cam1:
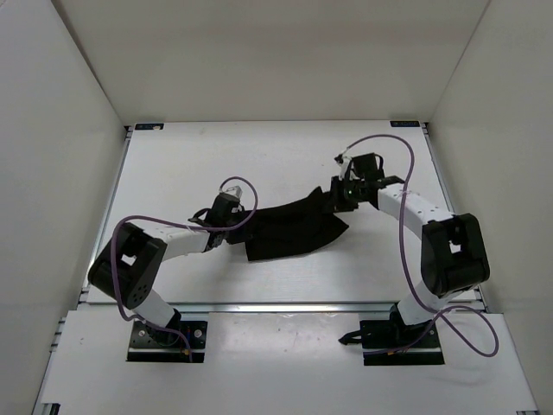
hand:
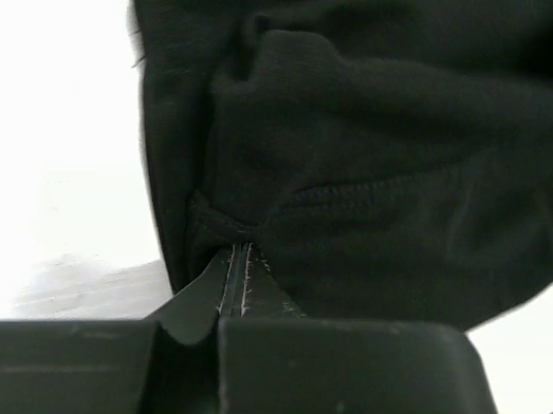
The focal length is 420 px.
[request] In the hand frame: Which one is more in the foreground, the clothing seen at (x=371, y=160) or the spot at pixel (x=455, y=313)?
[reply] the clothing seen at (x=371, y=160)
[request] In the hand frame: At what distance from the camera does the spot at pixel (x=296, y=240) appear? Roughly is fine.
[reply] approx. 15 centimeters
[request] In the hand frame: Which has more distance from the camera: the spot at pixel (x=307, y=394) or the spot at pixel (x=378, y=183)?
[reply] the spot at pixel (x=378, y=183)
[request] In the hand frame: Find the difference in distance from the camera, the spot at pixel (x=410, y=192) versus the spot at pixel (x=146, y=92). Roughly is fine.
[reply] approx. 5 centimeters
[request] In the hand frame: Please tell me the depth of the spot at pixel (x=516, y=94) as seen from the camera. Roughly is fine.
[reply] approx. 18 centimeters
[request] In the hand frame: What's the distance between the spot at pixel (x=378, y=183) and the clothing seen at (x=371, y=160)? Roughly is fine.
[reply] approx. 1 centimeter
